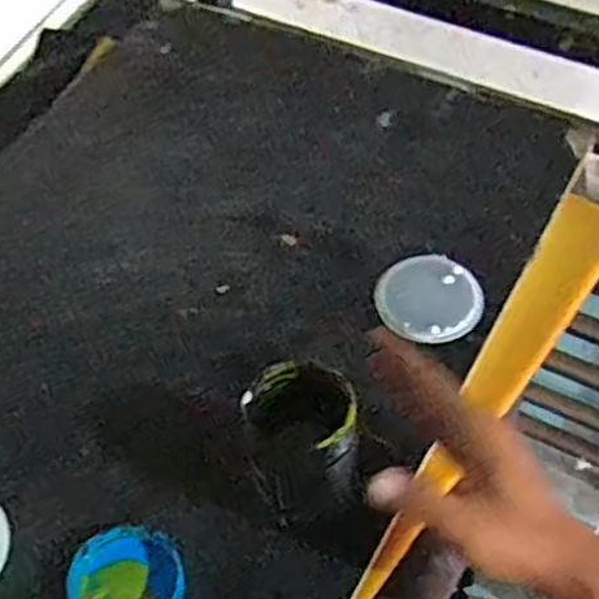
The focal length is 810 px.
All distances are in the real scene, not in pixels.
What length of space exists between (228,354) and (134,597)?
0.571ft

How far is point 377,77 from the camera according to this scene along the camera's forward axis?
2.244ft

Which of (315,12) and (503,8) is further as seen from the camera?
(315,12)

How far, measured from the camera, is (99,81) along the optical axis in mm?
725

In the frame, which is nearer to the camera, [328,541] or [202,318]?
[328,541]

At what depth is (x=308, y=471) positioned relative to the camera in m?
0.47

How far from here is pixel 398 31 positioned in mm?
974

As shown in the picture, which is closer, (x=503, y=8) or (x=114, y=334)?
(x=114, y=334)

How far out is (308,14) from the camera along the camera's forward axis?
101.8cm

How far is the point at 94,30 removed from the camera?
771mm

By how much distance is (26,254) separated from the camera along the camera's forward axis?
2.047 feet

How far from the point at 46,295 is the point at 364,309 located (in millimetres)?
229

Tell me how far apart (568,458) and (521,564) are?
43.04 inches

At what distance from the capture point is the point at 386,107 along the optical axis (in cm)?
68.0

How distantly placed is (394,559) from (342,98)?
0.40 meters

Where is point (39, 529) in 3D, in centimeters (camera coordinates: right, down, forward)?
(-15.5, 13.7, 47.2)

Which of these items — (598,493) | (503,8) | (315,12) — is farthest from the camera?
(598,493)

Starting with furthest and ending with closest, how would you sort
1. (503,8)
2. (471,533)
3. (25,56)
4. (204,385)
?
(503,8)
(25,56)
(204,385)
(471,533)

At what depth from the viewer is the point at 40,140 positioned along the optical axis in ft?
2.31

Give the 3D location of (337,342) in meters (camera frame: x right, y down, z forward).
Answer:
(0.025, 0.029, 0.540)

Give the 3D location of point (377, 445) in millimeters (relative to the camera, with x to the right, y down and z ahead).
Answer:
(48, 91, 493)

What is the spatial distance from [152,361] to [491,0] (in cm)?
57.8

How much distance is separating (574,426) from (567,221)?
0.84 meters
